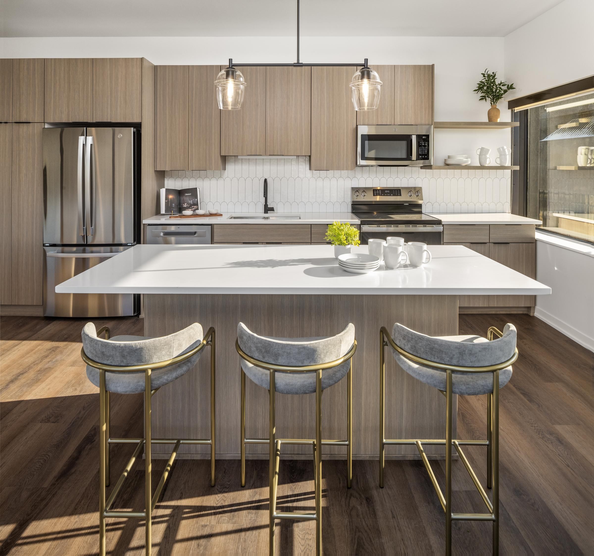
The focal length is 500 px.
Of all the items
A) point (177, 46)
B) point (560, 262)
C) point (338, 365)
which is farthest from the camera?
point (177, 46)

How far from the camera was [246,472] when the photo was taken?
2.22m

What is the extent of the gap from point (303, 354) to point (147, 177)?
11.7 ft

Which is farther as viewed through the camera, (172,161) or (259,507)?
(172,161)

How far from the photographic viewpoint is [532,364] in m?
3.48

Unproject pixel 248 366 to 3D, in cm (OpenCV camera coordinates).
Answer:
(-18, 33, 186)

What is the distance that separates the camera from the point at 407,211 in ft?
16.9

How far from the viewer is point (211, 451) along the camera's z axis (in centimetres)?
215

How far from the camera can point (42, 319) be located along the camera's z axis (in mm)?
4652

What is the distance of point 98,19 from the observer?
14.8 feet

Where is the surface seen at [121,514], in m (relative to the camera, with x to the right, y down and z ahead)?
(-0.60, 0.81, 1.71)

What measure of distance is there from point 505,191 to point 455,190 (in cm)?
52

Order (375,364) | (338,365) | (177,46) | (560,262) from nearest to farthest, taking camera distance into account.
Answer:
(338,365) → (375,364) → (560,262) → (177,46)

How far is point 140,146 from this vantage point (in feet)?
15.0

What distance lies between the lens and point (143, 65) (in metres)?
4.52

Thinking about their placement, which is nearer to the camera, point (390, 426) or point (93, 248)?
point (390, 426)

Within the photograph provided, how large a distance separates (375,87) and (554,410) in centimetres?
200

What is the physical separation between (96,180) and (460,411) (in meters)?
3.59

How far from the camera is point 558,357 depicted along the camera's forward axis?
3.62 m

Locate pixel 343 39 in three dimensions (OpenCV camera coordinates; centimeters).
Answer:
(46, -239, 500)

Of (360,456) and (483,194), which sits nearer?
(360,456)

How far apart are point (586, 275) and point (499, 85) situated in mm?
2171

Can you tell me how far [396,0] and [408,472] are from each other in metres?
3.65
